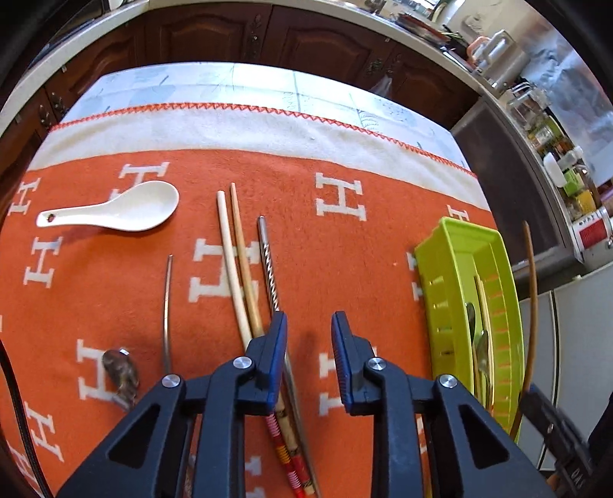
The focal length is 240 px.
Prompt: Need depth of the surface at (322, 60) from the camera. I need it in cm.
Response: 50 centimeters

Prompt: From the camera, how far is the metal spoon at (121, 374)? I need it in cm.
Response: 10 centimeters

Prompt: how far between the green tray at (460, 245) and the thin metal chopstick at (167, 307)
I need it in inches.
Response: 11 inches

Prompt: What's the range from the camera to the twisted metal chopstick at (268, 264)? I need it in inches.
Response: 6 inches

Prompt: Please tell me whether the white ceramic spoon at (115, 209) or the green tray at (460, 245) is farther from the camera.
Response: the green tray

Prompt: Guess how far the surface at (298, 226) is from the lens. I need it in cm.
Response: 18 centimeters

